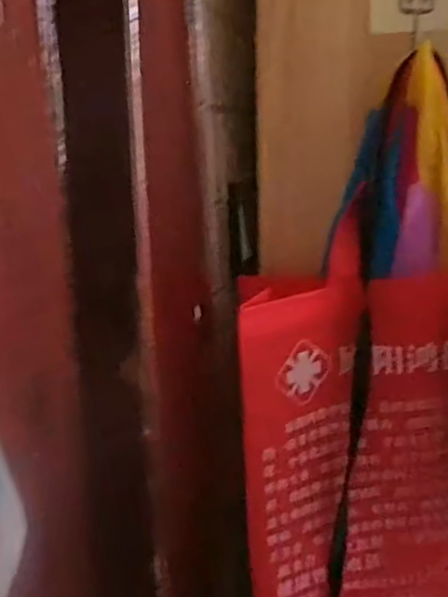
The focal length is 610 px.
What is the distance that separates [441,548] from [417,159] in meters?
0.311

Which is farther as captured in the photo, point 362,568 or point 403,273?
point 362,568

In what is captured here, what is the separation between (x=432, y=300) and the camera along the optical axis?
42.5 cm

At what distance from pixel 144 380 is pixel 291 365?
13.3 centimetres

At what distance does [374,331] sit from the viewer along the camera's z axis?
1.447ft

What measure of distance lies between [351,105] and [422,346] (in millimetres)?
186

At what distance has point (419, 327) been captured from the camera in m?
0.435

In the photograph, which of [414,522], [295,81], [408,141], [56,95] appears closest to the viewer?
[56,95]

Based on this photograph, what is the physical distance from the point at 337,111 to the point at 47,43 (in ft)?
0.742

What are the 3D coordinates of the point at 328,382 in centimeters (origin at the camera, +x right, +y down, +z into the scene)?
(7.9, 6.2, 45.8)

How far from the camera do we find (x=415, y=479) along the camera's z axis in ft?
1.582

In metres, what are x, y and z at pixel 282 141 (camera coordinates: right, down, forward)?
(0.045, -0.120, 0.454)

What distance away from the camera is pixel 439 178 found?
0.394m

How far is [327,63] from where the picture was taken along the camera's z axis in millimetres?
430

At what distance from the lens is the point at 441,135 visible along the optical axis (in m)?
0.390

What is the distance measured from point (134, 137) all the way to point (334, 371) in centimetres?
24.0

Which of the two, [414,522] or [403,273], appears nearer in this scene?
[403,273]

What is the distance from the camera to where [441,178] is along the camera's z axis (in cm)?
39.4

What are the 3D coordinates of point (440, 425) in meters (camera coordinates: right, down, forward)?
(0.166, 0.097, 0.464)

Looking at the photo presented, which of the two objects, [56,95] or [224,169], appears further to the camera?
[224,169]

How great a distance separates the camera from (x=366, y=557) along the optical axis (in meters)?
0.497

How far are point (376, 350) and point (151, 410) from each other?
0.189 meters

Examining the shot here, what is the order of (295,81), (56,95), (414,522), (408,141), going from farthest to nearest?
(414,522) > (295,81) > (408,141) > (56,95)
